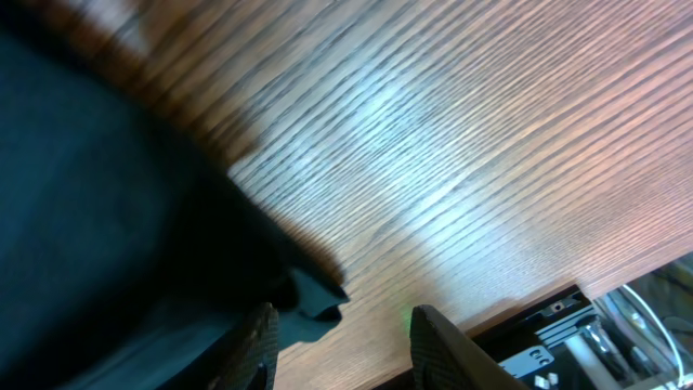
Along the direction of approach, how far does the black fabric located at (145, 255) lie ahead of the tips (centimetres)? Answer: 4.6 centimetres
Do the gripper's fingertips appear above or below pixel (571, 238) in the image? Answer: below
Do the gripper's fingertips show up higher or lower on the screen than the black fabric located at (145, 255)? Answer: lower
